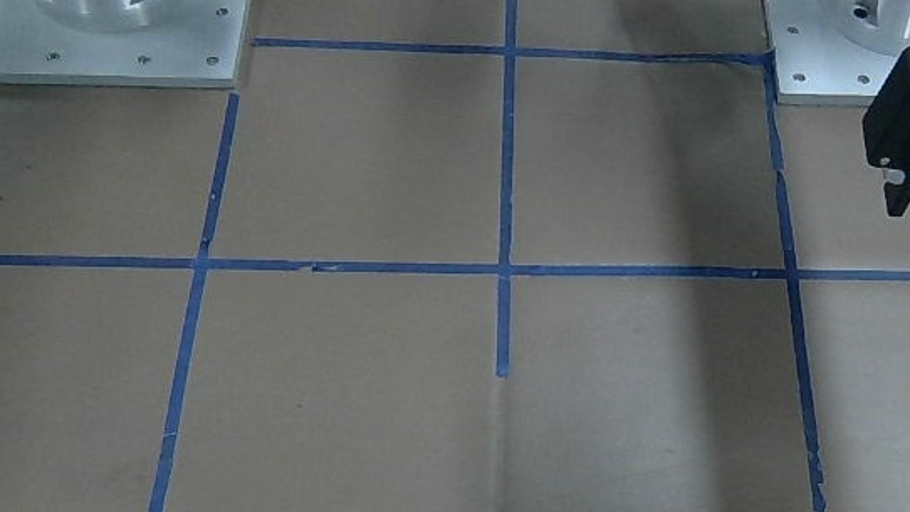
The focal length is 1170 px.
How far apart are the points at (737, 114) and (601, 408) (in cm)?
33.1
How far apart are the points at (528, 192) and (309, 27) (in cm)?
28.3
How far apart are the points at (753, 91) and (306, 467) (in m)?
0.53
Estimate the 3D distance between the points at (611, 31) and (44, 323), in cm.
56.4
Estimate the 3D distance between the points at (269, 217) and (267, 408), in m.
0.18
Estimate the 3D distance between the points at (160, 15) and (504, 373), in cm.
48.2
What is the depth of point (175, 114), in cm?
103.8
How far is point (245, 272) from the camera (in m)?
0.96
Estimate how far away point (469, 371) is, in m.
0.92
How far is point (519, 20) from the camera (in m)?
1.11
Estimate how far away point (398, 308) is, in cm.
94.6
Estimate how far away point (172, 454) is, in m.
0.88
